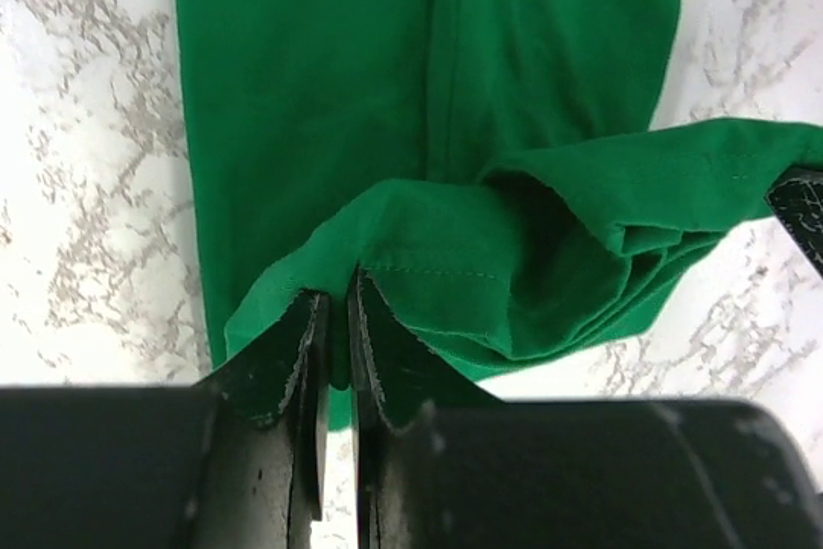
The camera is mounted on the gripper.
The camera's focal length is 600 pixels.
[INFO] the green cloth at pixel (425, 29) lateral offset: right by 0.030 meters
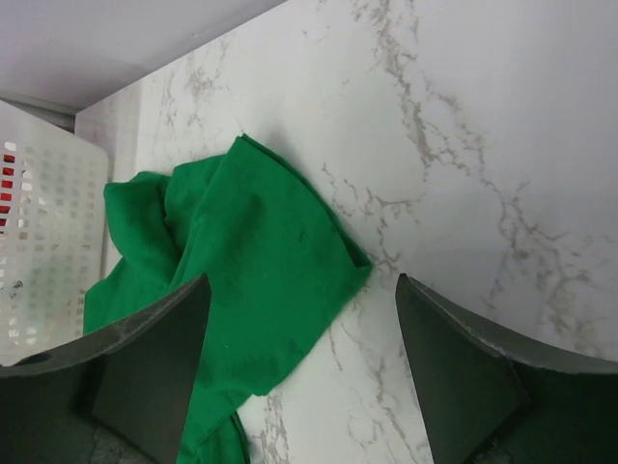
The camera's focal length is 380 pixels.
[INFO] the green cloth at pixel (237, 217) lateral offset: left by 0.035 meters
